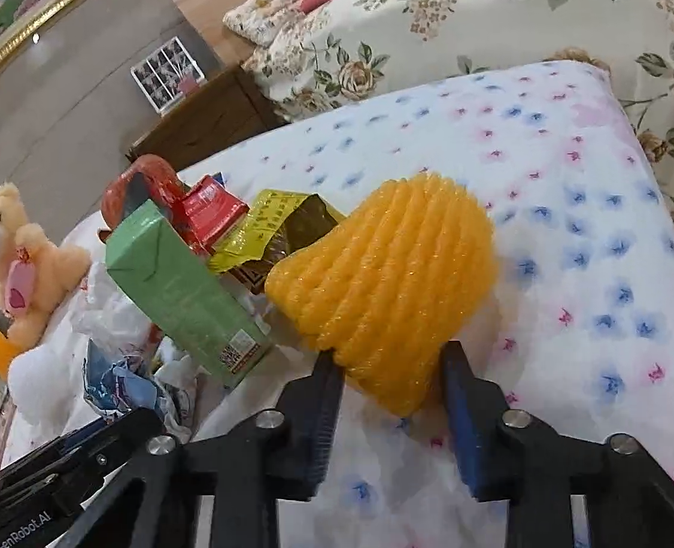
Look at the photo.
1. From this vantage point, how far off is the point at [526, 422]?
0.070 m.
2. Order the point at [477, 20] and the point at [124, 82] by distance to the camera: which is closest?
The point at [477, 20].
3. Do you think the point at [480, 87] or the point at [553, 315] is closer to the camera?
The point at [553, 315].
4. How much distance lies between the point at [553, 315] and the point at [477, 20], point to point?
0.700 m.
